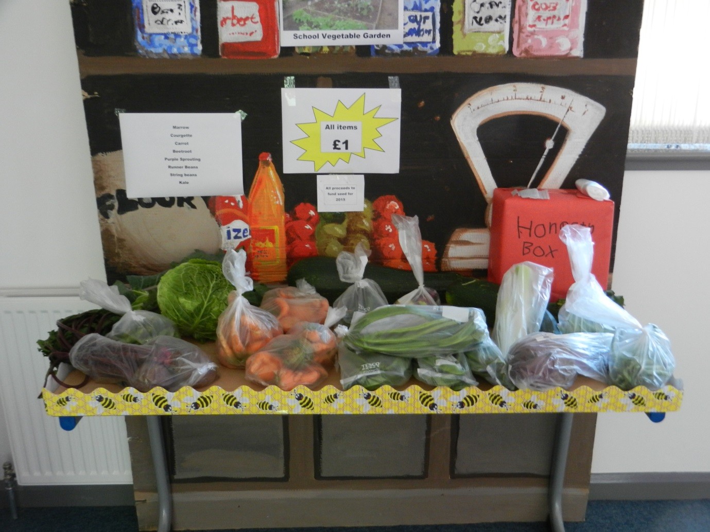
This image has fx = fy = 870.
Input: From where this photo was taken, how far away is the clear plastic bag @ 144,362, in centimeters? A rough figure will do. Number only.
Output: 183
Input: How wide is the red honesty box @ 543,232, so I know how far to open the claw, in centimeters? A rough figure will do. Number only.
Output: 29
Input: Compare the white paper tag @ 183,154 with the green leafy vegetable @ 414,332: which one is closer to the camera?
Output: green leafy vegetable
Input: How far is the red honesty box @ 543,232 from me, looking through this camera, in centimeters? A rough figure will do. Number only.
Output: 207
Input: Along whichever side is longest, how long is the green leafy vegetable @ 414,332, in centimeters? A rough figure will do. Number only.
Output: 29
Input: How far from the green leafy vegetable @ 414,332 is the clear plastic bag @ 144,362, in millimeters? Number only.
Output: 571
